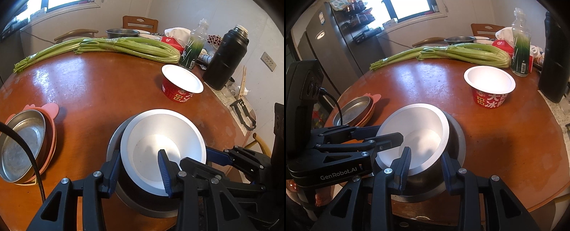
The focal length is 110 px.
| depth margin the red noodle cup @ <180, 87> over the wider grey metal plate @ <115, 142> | 8cm |
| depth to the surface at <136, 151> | 15cm |
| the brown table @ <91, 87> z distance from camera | 24cm |
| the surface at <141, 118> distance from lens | 14cm |
